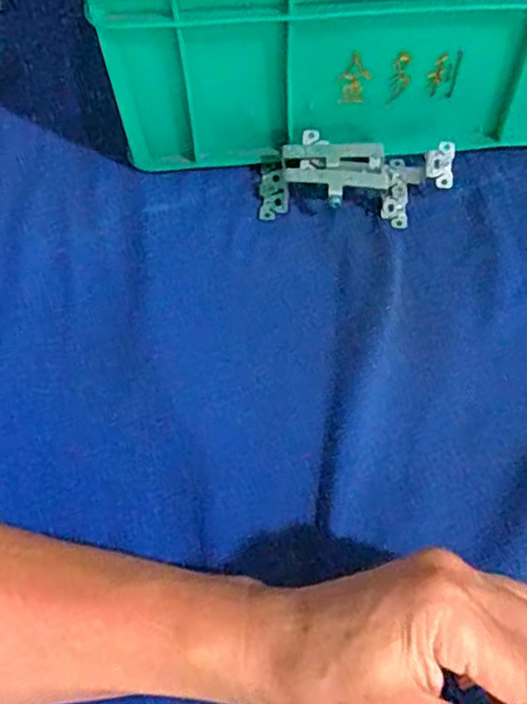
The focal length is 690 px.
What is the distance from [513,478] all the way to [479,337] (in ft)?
0.301

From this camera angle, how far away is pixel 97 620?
0.965 ft

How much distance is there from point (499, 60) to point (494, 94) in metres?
0.027

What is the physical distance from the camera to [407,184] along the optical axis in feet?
1.603

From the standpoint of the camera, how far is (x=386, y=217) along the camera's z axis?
0.477 meters

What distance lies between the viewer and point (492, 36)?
430mm

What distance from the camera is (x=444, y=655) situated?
0.259 meters

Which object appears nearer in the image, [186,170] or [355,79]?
[355,79]

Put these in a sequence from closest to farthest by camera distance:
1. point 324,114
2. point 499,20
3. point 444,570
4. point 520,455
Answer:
point 444,570 < point 520,455 < point 499,20 < point 324,114

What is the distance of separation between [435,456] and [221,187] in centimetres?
24.1

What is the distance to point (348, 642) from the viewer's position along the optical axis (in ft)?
0.874

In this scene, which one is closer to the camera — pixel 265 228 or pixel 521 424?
pixel 521 424

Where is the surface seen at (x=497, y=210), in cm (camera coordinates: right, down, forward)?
(16.6, -10.0, 47.6)

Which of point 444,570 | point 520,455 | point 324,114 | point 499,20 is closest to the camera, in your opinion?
point 444,570

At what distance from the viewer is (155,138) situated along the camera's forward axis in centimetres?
48.0

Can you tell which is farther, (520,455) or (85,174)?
(85,174)

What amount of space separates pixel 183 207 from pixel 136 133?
0.195 ft

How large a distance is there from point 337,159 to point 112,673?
1.101 feet

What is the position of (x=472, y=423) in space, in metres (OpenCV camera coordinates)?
(0.120, 0.040, 0.392)

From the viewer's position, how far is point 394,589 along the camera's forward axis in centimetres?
26.9

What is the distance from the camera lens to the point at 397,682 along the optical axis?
258 millimetres

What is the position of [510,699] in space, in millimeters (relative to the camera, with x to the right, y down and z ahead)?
(90, 125, 253)

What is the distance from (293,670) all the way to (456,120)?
382mm
